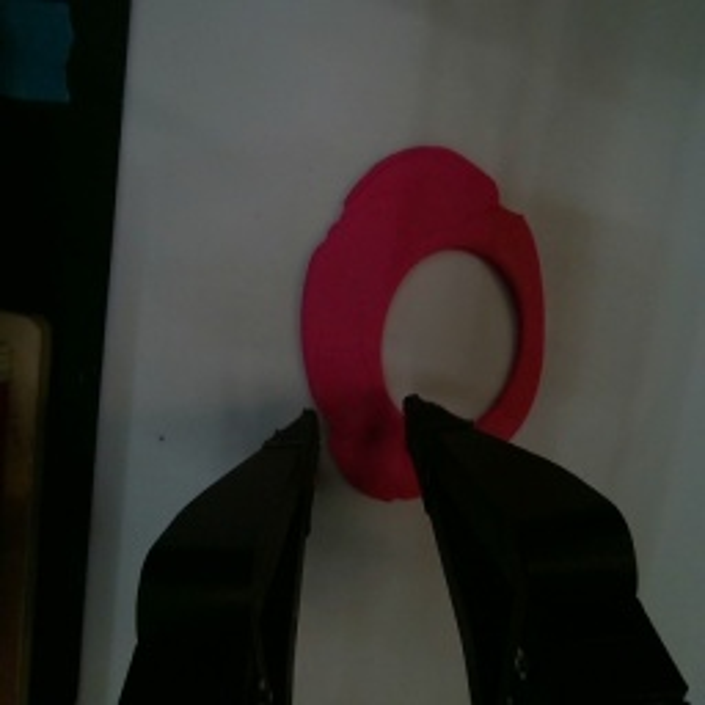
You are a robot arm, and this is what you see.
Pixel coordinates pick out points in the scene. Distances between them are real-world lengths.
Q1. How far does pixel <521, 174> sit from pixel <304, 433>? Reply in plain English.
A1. The segment joining pixel <304, 433> and pixel <521, 174> has a length of 0.108 metres.

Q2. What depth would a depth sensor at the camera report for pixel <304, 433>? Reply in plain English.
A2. The range from the camera to pixel <304, 433> is 0.125 metres.

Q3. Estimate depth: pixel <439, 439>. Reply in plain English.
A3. Pixel <439, 439> lies at roughly 0.111 metres from the camera.

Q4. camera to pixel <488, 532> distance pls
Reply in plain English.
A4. The depth of pixel <488, 532> is 0.085 metres.

